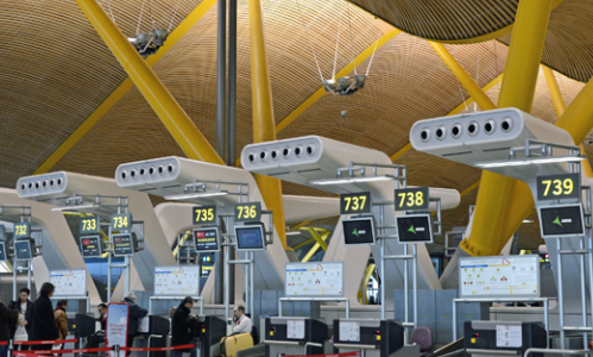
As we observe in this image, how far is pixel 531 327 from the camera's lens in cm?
1099

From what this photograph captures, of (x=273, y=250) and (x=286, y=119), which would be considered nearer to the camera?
(x=273, y=250)

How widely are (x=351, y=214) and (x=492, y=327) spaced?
3.96 metres

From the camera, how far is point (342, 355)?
1017cm

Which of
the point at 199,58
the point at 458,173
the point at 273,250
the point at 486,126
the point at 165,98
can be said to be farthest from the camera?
the point at 458,173

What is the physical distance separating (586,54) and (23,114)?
1970 cm

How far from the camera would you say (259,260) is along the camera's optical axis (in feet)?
60.9

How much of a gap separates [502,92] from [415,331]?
15.0 ft

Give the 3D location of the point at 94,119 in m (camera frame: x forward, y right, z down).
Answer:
(32.69, -7.66, -2.23)

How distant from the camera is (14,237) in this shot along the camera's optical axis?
20160 mm

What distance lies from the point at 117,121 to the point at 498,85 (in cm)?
1755

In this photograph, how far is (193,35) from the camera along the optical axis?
30006 millimetres

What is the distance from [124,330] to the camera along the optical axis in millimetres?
10148

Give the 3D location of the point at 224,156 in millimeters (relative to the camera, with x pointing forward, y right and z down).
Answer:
(20954, -1761, -532)

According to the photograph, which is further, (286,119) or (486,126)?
(286,119)

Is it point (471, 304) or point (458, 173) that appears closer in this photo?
point (471, 304)

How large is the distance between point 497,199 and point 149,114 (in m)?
20.4

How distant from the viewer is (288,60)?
33909mm

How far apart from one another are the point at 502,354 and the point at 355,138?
98.3ft

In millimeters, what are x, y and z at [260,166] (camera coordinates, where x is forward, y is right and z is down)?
(13713, -567, -197)

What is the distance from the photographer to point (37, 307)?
13.2 metres

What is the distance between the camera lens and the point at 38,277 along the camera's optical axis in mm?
22327

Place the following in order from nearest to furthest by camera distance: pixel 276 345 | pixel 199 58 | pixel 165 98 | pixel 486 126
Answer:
pixel 486 126
pixel 276 345
pixel 165 98
pixel 199 58
